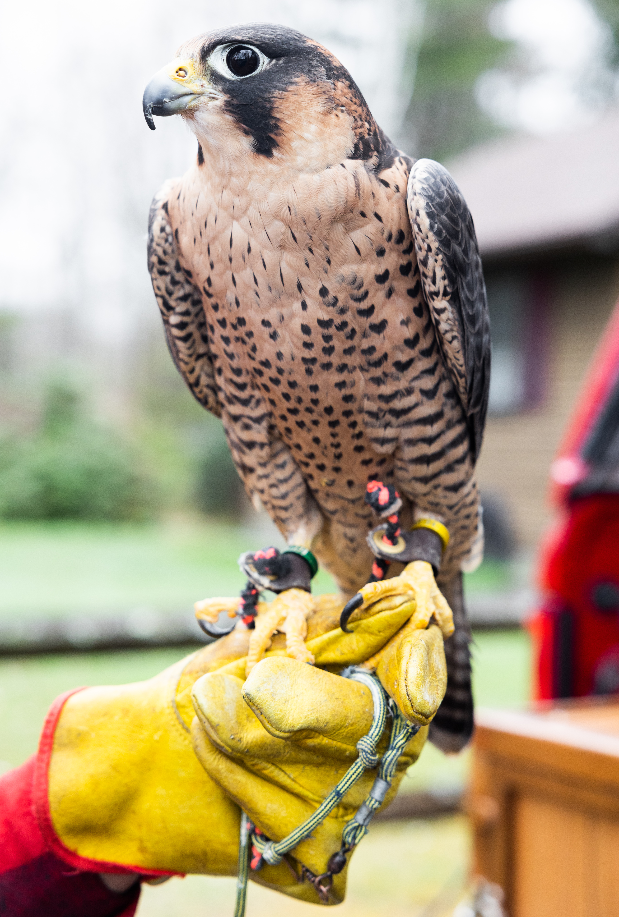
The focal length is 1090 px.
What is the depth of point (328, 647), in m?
0.579
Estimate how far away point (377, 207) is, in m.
0.570
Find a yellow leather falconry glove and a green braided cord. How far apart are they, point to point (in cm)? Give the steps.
Yellow leather falconry glove: pixel (237, 753), depth ≈ 52.9 cm
Green braided cord: pixel (345, 783), depth ≈ 53.0 cm
Difference across the image ≈ 5.4 cm
Depth difference = 53.0 - 52.9 = 0.1 cm
Distance = √(difference across the image² + depth difference²) = √(5.4² + 0.1²) = 5.4 cm
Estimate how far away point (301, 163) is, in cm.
56.1
